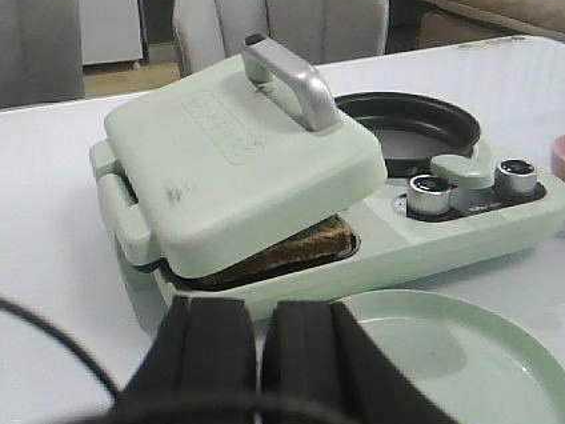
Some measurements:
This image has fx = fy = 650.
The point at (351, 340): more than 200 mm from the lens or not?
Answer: No.
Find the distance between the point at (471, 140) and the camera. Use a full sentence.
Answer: The image puts the point at (471, 140) at a depth of 598 mm.
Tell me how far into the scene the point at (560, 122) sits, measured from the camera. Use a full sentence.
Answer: Relative to the camera, the point at (560, 122) sits at a depth of 824 mm.
